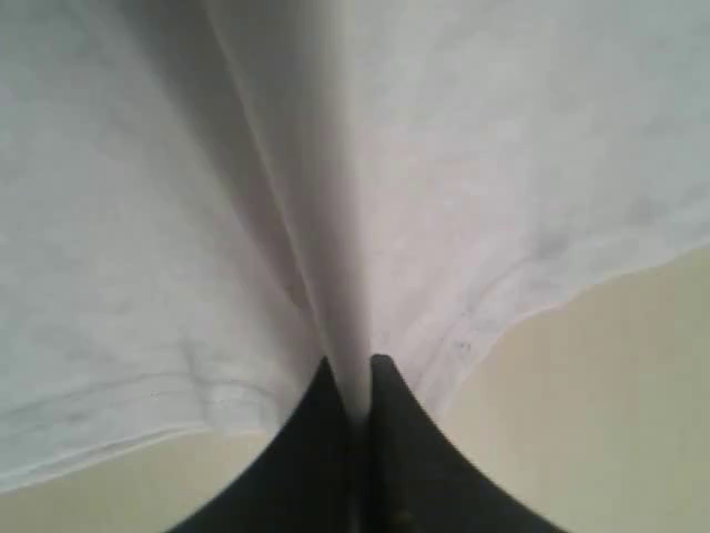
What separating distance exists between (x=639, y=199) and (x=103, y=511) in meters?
0.21

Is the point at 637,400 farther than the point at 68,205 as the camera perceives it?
Yes

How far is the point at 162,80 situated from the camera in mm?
145

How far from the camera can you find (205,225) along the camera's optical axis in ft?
0.53

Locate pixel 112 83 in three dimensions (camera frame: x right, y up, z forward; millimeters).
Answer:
(-62, 42, 143)

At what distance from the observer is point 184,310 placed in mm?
168

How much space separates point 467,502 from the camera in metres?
0.07

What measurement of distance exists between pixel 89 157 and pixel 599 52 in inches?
5.88

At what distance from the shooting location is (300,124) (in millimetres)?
155

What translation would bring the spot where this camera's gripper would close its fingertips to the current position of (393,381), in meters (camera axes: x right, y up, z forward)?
(0.006, 0.009, -0.018)

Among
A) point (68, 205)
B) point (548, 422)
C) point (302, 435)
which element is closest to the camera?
point (302, 435)

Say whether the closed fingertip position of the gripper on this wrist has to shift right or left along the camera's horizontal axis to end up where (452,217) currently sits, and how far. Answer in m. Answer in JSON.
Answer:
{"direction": "right", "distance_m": 0.030}

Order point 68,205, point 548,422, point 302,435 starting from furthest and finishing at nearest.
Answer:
1. point 548,422
2. point 68,205
3. point 302,435

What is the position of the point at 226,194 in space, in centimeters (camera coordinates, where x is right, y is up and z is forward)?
(-3.7, 1.5, 15.8)

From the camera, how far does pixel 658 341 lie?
0.677 ft

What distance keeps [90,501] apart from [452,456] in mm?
156

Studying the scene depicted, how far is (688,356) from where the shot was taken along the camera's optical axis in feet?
0.69

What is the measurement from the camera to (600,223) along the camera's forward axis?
0.18m

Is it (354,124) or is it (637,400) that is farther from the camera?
(637,400)

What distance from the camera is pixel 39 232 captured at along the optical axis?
0.15m

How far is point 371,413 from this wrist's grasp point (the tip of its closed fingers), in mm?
29

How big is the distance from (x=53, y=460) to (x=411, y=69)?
0.537 ft

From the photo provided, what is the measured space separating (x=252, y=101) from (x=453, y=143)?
61 millimetres

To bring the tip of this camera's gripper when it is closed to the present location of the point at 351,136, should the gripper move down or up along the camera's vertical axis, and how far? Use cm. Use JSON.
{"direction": "up", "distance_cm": 6.6}

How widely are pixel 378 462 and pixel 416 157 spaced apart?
0.10 metres

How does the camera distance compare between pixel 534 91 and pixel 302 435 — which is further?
pixel 534 91

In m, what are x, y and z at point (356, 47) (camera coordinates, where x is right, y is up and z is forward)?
(0.001, 0.055, 0.151)
